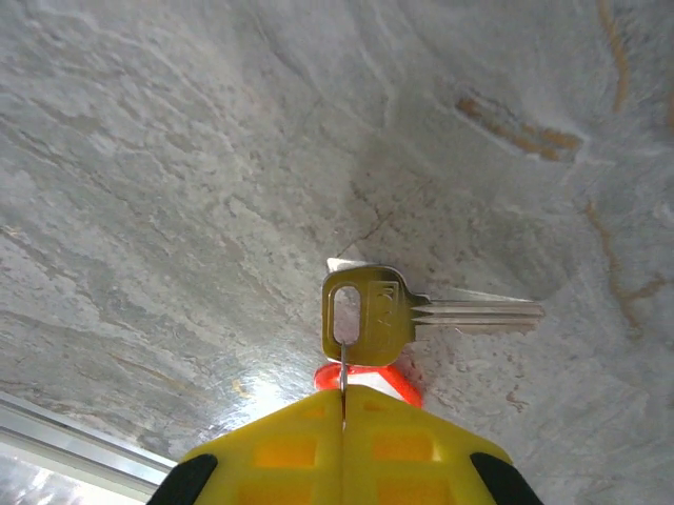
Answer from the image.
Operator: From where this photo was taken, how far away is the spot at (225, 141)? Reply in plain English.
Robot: The camera depth at the spot at (225, 141) is 7.8 centimeters.
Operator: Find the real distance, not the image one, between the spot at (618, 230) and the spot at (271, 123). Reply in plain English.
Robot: Taking depth into account, the spot at (618, 230) and the spot at (271, 123) are 7.2 centimeters apart.
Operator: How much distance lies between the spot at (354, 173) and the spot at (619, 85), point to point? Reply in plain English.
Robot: The estimated distance from the spot at (619, 85) to the spot at (354, 173) is 4.6 centimeters.
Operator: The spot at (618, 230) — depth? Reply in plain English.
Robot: In camera coordinates, the spot at (618, 230) has a depth of 8.2 centimeters.
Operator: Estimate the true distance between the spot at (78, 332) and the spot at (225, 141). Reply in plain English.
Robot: The vector from the spot at (78, 332) to the spot at (225, 141) has a length of 8.9 centimeters.
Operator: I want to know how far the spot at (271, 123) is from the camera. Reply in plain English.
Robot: In camera coordinates, the spot at (271, 123) has a depth of 7.5 centimeters.
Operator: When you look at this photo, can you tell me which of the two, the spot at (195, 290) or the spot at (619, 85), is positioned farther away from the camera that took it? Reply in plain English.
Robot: Between the spot at (195, 290) and the spot at (619, 85), the greater distance from the camera belongs to the spot at (195, 290).
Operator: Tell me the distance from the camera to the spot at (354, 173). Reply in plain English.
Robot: The depth of the spot at (354, 173) is 8.0 centimeters.
